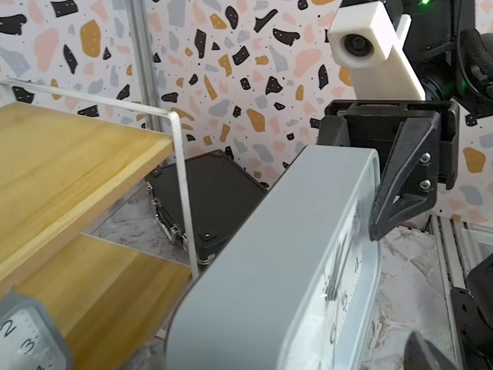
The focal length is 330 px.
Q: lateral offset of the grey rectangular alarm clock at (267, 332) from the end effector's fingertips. My estimate is 0.6 centimeters left.
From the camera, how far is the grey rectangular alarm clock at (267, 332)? The depth is 9.5 centimeters.
